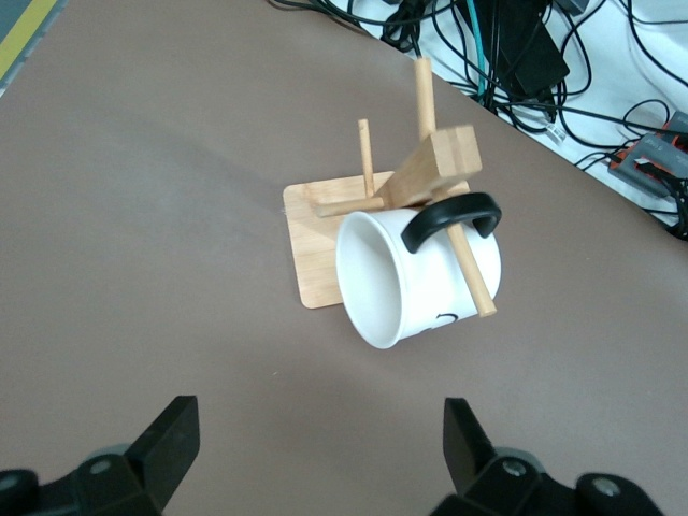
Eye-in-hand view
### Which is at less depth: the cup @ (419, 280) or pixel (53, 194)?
cup @ (419, 280)

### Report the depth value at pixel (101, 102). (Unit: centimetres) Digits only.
52.5

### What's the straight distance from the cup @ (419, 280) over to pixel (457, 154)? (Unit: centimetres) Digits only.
7.7

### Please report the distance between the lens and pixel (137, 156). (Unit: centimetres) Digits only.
52.6

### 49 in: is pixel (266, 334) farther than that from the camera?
No

